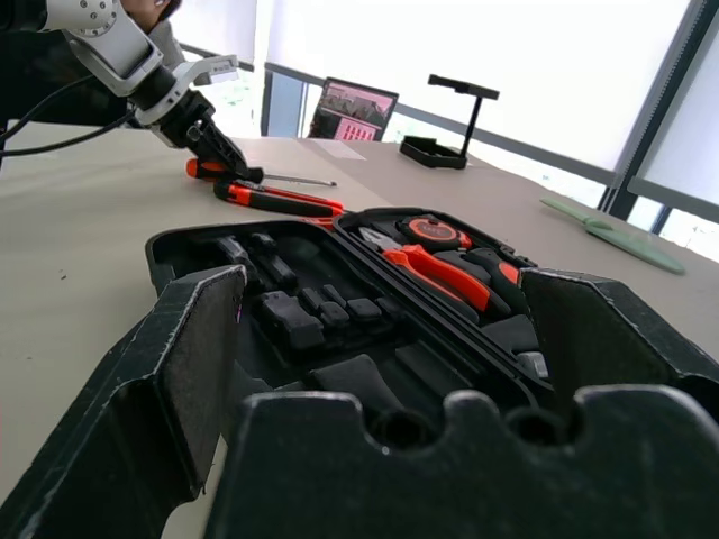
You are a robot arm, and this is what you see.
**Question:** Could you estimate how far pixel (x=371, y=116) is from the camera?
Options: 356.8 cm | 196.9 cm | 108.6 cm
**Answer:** 108.6 cm

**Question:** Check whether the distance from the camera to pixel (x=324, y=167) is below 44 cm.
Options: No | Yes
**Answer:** No

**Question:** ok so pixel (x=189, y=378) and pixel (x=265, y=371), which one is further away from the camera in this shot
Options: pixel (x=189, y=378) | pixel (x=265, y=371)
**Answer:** pixel (x=265, y=371)

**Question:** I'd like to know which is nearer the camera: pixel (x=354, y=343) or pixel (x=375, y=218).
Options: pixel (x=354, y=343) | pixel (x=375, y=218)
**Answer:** pixel (x=354, y=343)

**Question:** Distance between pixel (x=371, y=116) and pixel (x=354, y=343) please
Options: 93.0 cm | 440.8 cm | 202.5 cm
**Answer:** 93.0 cm

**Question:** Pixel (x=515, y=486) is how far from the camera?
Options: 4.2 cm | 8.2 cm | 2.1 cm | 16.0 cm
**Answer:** 4.2 cm

